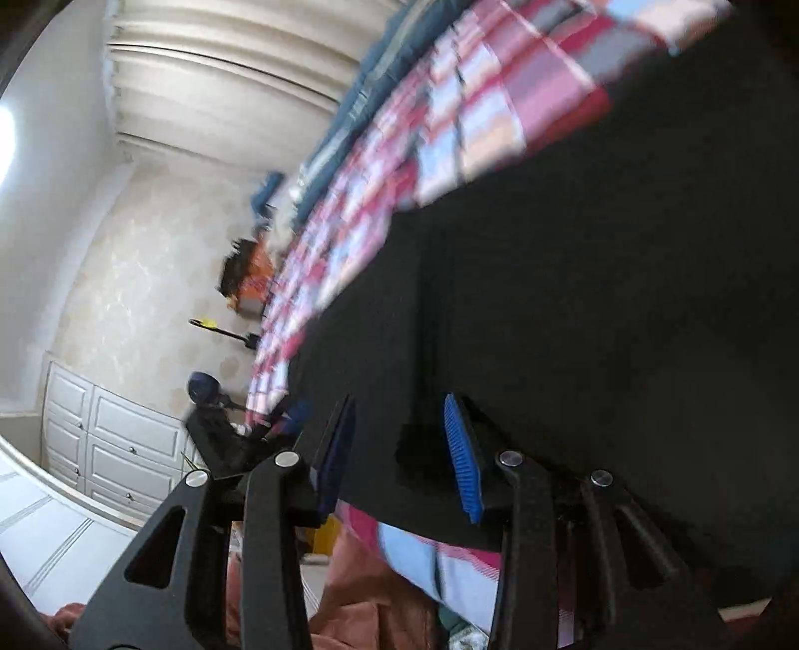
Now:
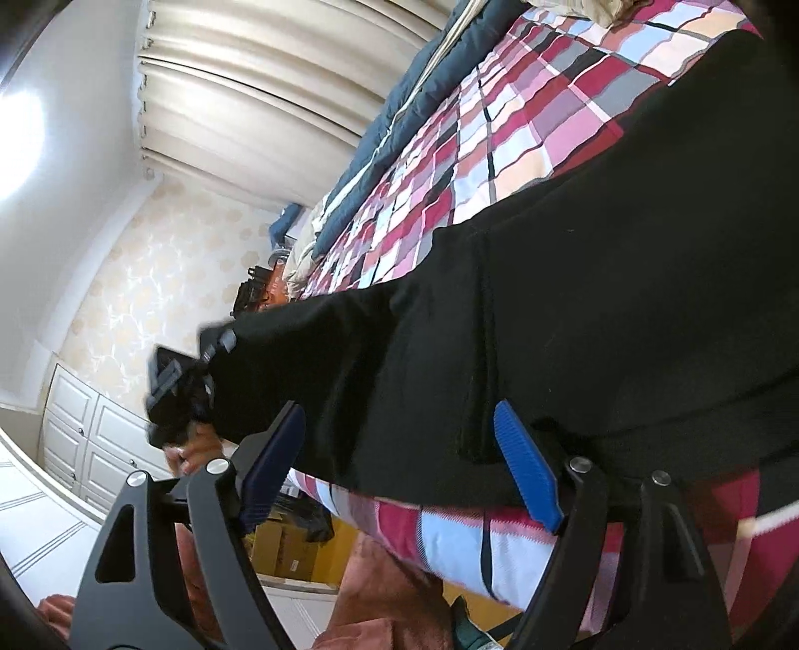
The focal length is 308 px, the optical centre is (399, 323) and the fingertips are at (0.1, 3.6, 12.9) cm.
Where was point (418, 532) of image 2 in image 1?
[380, 538]
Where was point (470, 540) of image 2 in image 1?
[422, 555]
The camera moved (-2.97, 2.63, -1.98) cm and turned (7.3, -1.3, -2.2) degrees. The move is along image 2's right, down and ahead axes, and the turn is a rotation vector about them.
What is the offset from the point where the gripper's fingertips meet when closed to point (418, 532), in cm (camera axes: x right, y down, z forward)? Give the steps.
Same point in image 1: (380, 538)
Lens distortion: too large to triangulate
Depth by eye ≈ 18.4 cm
Right of the camera ≈ 1.3 cm
Down from the camera ≈ 15.1 cm
Offset = (right, down, depth) − fingertips = (1.3, 15.1, 18.4) − (0.1, 3.6, 12.9) = (1.2, 11.5, 5.5) cm
Is that point where the fingertips would close? no
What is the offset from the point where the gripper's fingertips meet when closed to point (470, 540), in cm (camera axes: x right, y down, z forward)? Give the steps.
Same point in image 1: (422, 555)
Lens distortion: too large to triangulate
Depth by eye ≈ 14.3 cm
Right of the camera ≈ 4.1 cm
Down from the camera ≈ 12.6 cm
Offset = (right, down, depth) − fingertips = (4.1, 12.6, 14.3) − (0.1, 3.6, 12.9) = (4.0, 9.0, 1.4) cm
Is that point where the fingertips would close? no
